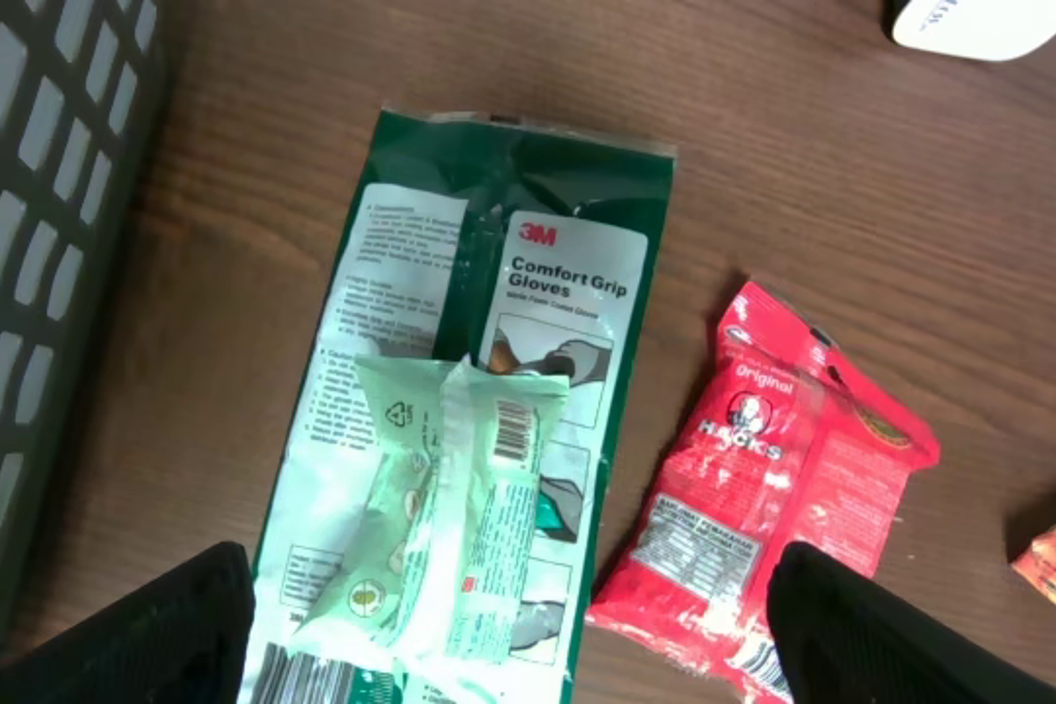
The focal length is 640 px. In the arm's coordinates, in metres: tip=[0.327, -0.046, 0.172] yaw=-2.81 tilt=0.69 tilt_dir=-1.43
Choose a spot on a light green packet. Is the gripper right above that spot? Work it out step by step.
Light green packet: at (415, 607)
Spot straight below the gripper: (443, 530)
Offset right in the picture: about -0.009 m
Offset up in the picture: about -0.026 m
Picture right, in the arm's axes = (cos(yaw), sin(yaw)) = (cos(-2.81), sin(-2.81)) = (-0.946, -0.326)
Picture up, in the arm's axes = (-sin(yaw), cos(yaw)) = (0.326, -0.946)
Move = offset right * picture right + offset up * picture up = -0.009 * (-0.946, -0.326) + (-0.026) * (0.326, -0.946) = (0.000, 0.028) m
New position = tip + move = (0.327, -0.046) + (0.000, 0.028) = (0.327, -0.018) m
Distance to move = sqrt(0.000^2 + 0.028^2) = 0.028 m
Lined up (within 0.02 m)? 0.028 >= 0.02, so no
